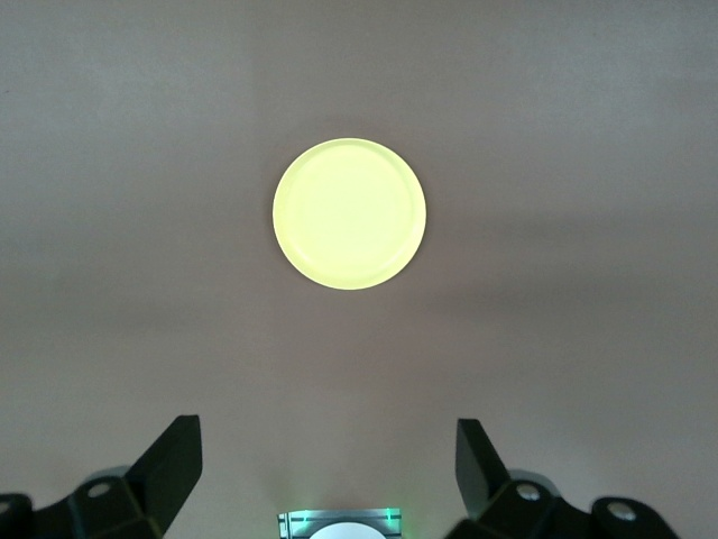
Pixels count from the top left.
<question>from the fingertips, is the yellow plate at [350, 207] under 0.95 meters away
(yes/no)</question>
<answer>yes</answer>
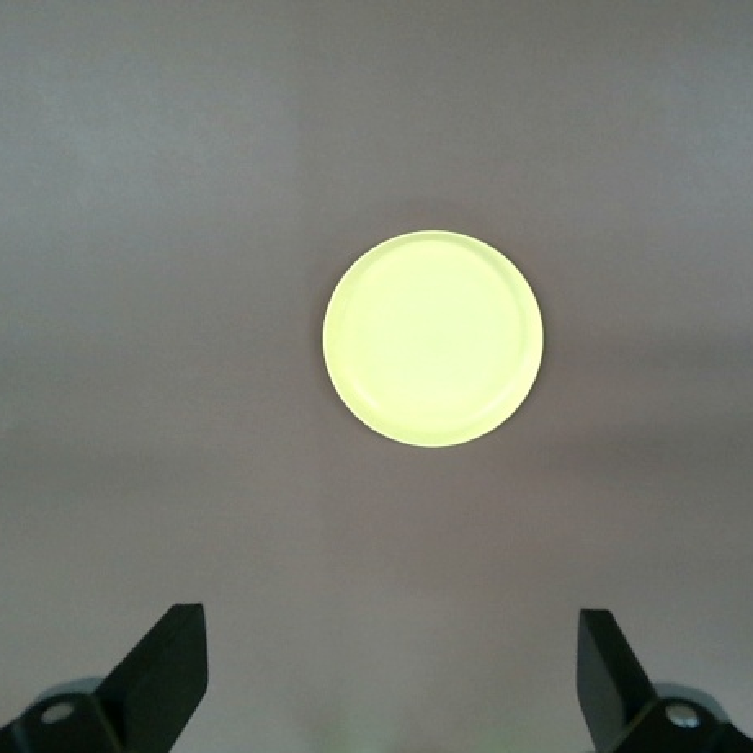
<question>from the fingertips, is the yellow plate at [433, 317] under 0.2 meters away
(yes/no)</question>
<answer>no</answer>
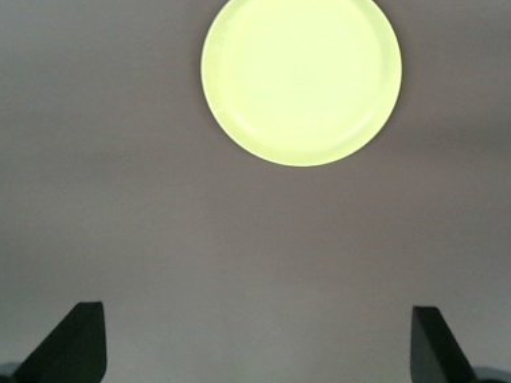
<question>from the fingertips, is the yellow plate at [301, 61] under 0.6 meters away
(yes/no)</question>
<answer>yes</answer>
